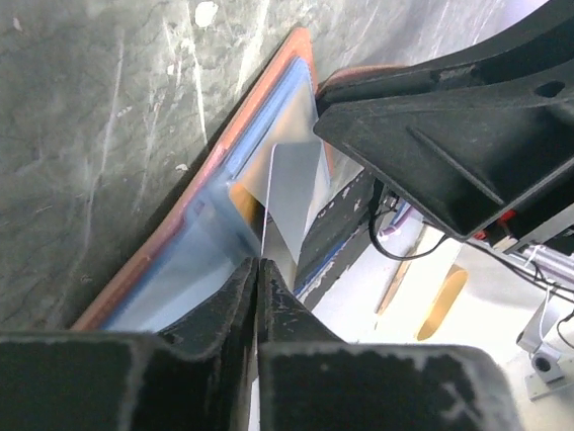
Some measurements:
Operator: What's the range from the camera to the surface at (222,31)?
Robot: 11.8 cm
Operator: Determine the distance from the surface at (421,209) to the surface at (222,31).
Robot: 10.9 cm
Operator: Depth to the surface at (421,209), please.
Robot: 17.4 cm
